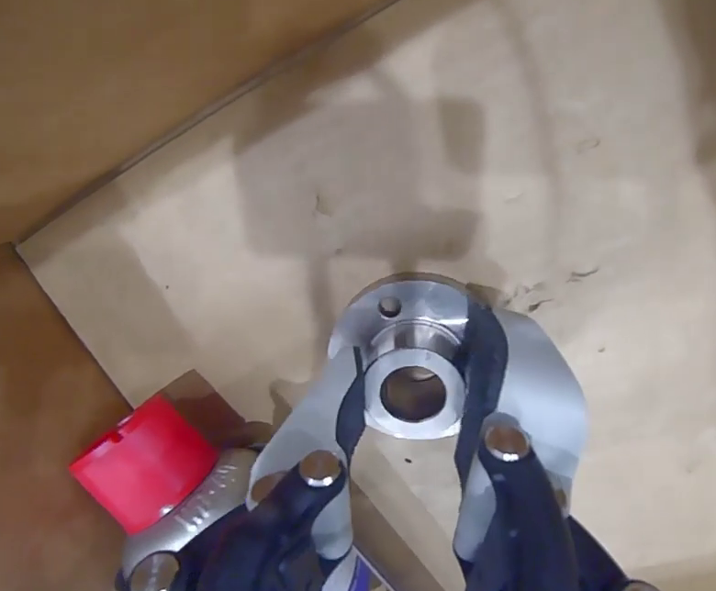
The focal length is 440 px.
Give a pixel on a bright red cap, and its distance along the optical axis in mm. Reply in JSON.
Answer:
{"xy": [139, 463], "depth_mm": 121}

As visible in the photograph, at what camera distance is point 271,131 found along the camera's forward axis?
0.125 m

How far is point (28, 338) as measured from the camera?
0.149 metres

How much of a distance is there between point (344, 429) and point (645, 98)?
0.353ft

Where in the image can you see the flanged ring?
[401, 308]

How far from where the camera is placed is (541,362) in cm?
9.5

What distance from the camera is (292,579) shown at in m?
0.073

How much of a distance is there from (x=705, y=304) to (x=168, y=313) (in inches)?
6.57

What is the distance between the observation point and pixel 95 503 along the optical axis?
5.59 inches

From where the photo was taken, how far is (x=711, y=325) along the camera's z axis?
0.115 meters

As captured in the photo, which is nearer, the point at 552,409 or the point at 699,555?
the point at 552,409

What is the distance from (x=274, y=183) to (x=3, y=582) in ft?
0.430

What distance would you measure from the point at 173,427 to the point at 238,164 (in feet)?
0.258

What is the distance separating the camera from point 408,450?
0.151 m

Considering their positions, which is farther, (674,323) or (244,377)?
(244,377)

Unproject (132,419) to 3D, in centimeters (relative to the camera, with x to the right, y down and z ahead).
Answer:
(-6.5, 3.5, 12.4)

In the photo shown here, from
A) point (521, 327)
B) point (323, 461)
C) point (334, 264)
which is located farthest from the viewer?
point (334, 264)

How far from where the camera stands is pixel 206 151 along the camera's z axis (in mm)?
131

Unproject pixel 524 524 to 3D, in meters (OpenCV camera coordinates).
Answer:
(0.027, 0.038, 0.067)
